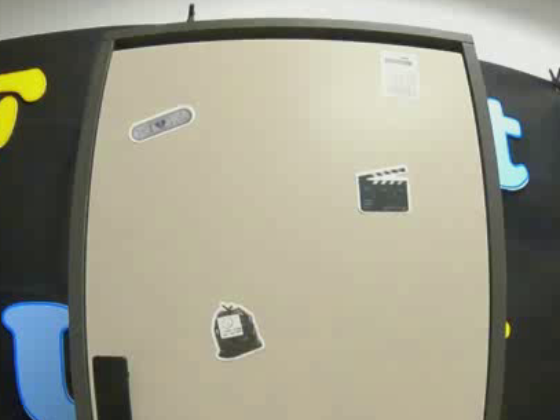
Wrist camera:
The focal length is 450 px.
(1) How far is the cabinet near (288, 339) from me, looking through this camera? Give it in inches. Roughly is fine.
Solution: 13 inches
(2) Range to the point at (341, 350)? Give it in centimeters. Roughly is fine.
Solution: 34 centimeters
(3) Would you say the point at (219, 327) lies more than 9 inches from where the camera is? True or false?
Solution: true
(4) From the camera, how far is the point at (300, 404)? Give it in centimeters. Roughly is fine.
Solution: 32 centimeters
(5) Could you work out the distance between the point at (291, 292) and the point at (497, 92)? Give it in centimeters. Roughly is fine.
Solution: 93 centimeters
